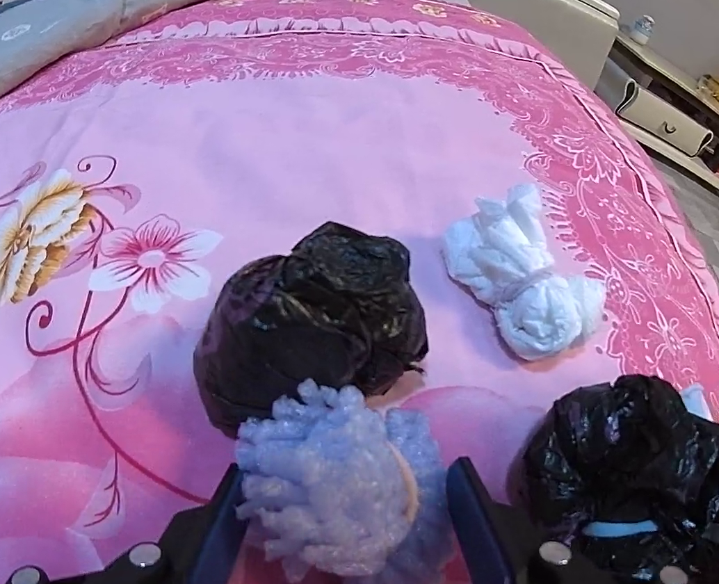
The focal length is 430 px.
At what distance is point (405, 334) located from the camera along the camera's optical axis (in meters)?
0.12

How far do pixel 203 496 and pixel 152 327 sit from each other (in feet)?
0.24

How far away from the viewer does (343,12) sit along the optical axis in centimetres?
44.0

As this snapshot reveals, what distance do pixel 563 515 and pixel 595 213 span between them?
203mm

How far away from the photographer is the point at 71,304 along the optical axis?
158 mm

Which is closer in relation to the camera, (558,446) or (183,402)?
(558,446)

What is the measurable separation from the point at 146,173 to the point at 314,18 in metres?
0.33

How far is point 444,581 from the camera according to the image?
11.2 centimetres

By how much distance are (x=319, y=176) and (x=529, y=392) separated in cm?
15.6

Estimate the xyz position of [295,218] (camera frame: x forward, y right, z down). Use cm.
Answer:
(21.1, -3.1, -3.7)

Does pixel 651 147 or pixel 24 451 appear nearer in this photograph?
pixel 24 451

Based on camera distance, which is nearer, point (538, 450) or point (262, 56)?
point (538, 450)

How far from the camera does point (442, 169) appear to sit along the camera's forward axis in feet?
0.81

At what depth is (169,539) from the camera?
72mm

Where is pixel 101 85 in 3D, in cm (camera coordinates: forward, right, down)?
(28.9, -21.5, -19.0)

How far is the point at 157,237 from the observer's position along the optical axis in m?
0.19

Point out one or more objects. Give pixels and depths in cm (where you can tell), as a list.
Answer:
- grey quilt (1,52)
- black bag wad (314,323): 10.6 cm
- knotted white bag (523,288): 16.7 cm
- pink flowered bedspread (279,156): 24.0 cm

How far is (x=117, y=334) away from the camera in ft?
0.51
